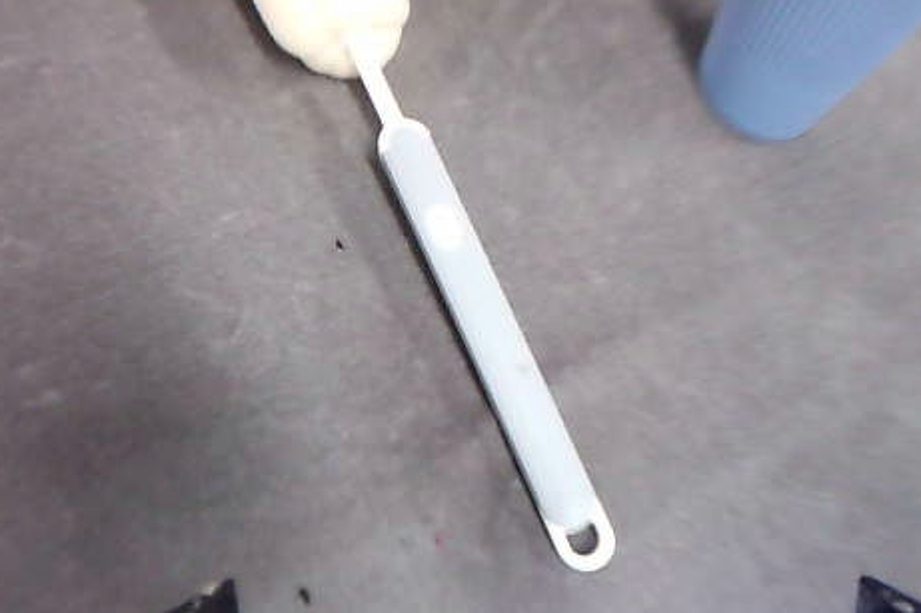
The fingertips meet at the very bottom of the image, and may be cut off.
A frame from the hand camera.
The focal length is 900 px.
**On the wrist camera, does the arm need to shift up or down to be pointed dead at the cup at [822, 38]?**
Up.

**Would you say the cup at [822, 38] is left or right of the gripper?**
Right.

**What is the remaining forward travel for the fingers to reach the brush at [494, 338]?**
17.7 centimetres.

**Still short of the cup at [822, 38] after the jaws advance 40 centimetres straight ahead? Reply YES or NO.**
NO.

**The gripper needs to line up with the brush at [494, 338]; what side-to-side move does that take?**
Left: 1.7 centimetres.

